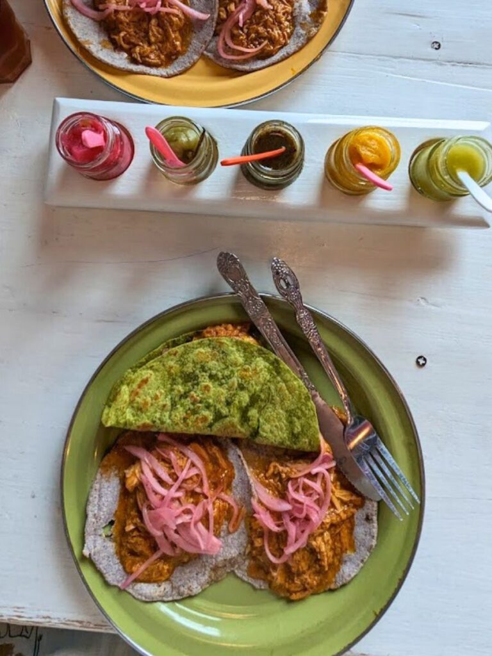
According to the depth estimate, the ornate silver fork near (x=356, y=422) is 0.610 meters from the camera.
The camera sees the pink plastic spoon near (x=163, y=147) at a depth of 0.571 meters.
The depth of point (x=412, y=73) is 0.653 meters.
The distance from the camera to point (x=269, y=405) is 0.605 meters.
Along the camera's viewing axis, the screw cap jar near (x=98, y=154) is 0.587 meters out.
